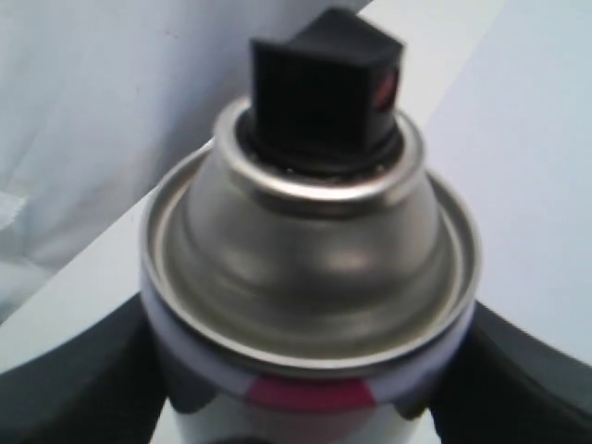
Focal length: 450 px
Question: Could you estimate how far the surface at (542, 188) is from the camera? A rough figure will do. Answer in a sentence.
Answer: The distance from the camera to the surface at (542, 188) is 26 centimeters.

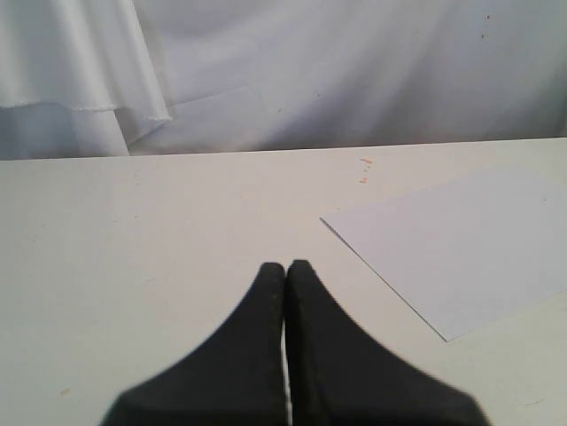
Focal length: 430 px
Question: Could you estimate how far the surface at (466, 74) is from the camera? A rough figure will do. Answer in a sentence.
Answer: The distance from the camera to the surface at (466, 74) is 77 centimeters.

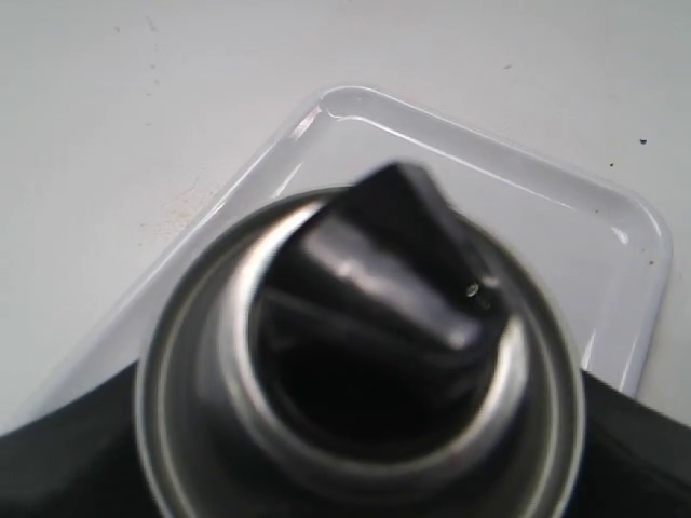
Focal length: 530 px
Question: Could you estimate how far the surface at (259, 126) is from the camera? A rough figure will do. Answer in a sentence.
Answer: The distance from the camera to the surface at (259, 126) is 28 centimeters.

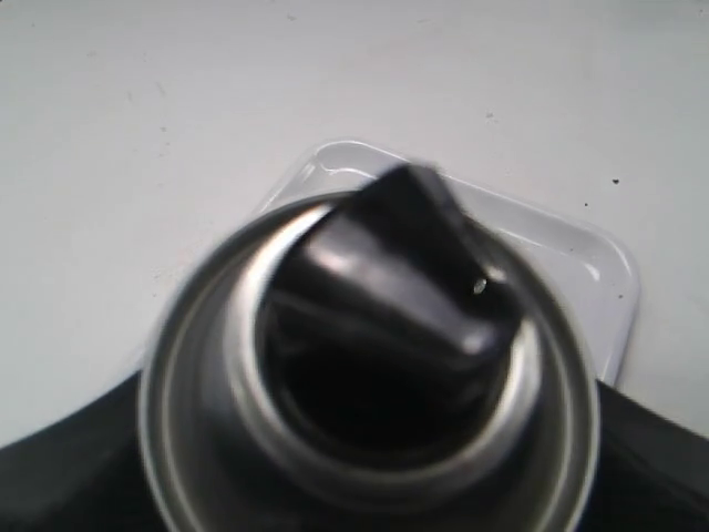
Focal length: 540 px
Question: Could you estimate how far the surface at (67, 208) is from the camera? A rough figure will do. Answer in a sentence.
Answer: The distance from the camera to the surface at (67, 208) is 31 centimeters.

